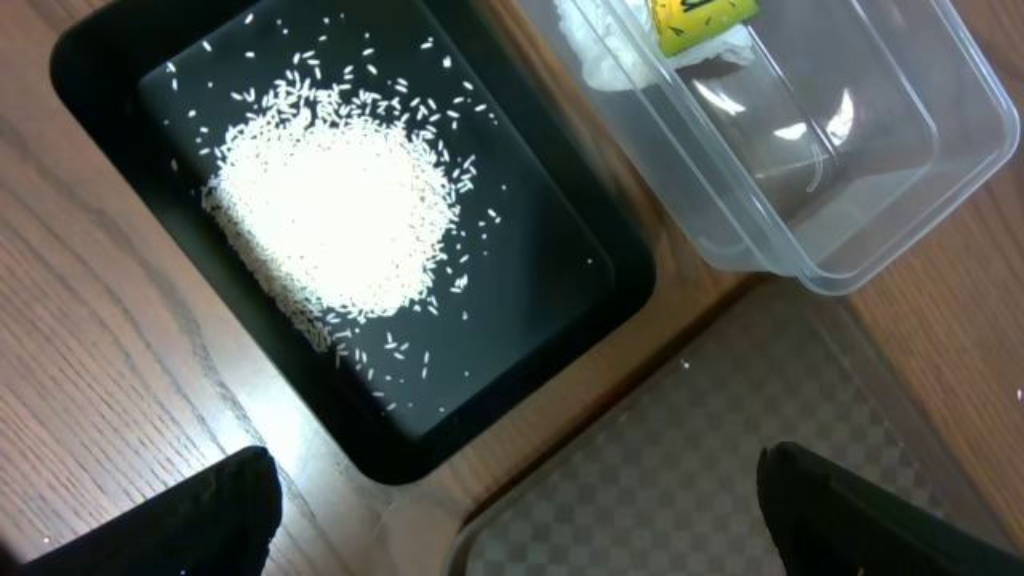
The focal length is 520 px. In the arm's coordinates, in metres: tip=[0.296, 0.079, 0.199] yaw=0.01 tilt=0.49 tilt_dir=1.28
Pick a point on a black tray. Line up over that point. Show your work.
Black tray: pixel (564, 274)
Spot straight below the gripper: (460, 351)
Gap right in the picture: about 0.060 m
Gap up in the picture: about 0.044 m
Picture right, in the arm's axes = (cos(yaw), sin(yaw)) = (cos(0.01), sin(0.01)) = (1.000, 0.010)
Picture up, in the arm's axes = (-sin(yaw), cos(yaw)) = (-0.010, 1.000)
Move = gap right * picture right + gap up * picture up = 0.060 * (1.000, 0.010) + 0.044 * (-0.010, 1.000) = (0.060, 0.045) m
Target = tip + move = (0.296, 0.079) + (0.060, 0.045) = (0.356, 0.124) m
Distance to move = sqrt(0.060^2 + 0.045^2) = 0.075 m
Lined up to begin with (within 0.02 m)? 0.075 >= 0.02, so no
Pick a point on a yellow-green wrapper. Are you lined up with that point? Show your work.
Yellow-green wrapper: pixel (709, 23)
Spot straight below the gripper: (460, 351)
Gap right in the picture: about 0.128 m
Gap up in the picture: about 0.178 m
Picture right, in the arm's axes = (cos(yaw), sin(yaw)) = (cos(0.01), sin(0.01)) = (1.000, 0.010)
Picture up, in the arm's axes = (-sin(yaw), cos(yaw)) = (-0.010, 1.000)
Move = gap right * picture right + gap up * picture up = 0.128 * (1.000, 0.010) + 0.178 * (-0.010, 1.000) = (0.126, 0.179) m
Target = tip + move = (0.296, 0.079) + (0.126, 0.179) = (0.422, 0.258) m
Distance to move = sqrt(0.126^2 + 0.179^2) = 0.219 m
Lined up (within 0.02 m)? 0.219 >= 0.02, so no
